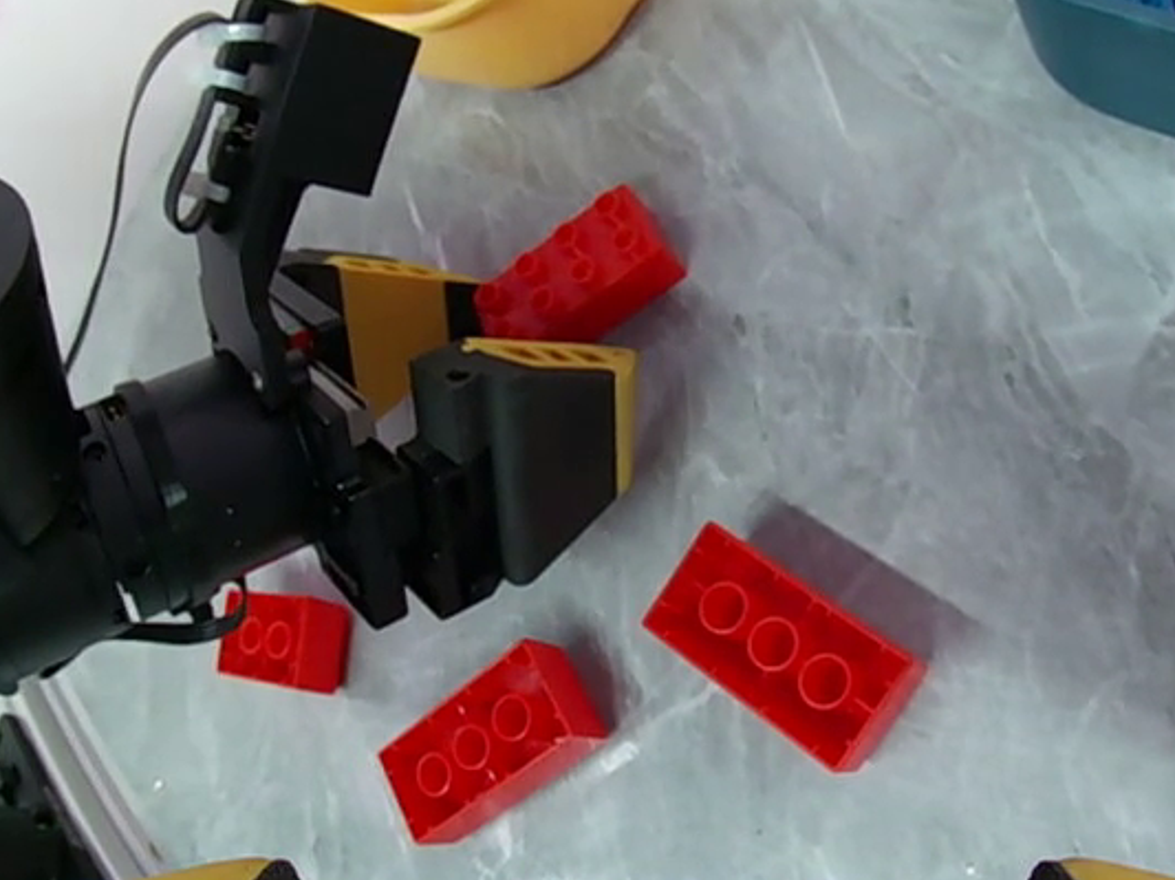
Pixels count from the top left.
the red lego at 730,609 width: 0.031 meters
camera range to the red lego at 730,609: 0.229 meters
